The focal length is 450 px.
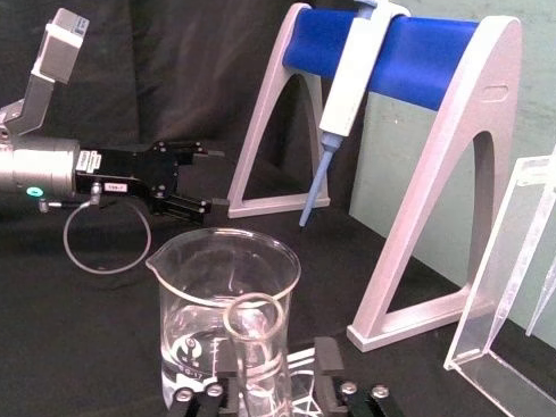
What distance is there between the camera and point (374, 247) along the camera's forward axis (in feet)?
1.918

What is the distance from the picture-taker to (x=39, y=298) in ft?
1.341

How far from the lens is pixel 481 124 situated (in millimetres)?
349

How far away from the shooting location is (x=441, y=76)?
360mm

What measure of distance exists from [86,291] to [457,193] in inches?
26.84

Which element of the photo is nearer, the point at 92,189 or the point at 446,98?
the point at 446,98

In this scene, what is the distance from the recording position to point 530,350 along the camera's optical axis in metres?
0.427

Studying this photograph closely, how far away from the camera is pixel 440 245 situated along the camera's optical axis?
35.14 inches

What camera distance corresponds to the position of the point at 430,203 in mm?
359

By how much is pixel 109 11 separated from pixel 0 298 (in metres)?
0.534

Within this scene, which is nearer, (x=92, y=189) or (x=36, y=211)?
(x=92, y=189)

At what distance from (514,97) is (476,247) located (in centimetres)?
14.8

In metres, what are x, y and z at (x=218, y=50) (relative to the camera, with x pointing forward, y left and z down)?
(0.851, 0.113, -0.301)

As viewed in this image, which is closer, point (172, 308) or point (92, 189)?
point (172, 308)

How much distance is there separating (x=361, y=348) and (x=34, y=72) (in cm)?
35.4

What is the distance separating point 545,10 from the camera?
672 millimetres

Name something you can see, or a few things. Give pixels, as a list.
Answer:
- tube (256, 368)

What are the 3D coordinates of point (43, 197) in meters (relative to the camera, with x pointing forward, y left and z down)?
(0.411, 0.224, -0.011)
